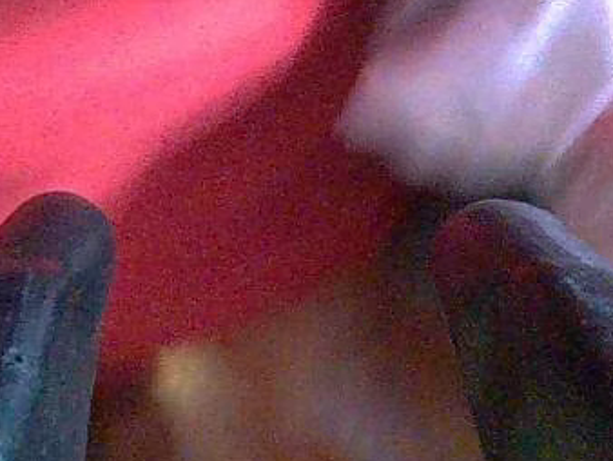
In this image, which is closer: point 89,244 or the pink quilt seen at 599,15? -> point 89,244
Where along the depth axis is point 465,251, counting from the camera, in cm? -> roughly 9.8 cm
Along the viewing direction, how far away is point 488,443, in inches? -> roughly 3.5 in
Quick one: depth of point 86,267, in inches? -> roughly 3.2 in
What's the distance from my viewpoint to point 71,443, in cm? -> roughly 7.2 cm
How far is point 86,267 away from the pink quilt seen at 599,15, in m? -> roughly 0.266 m
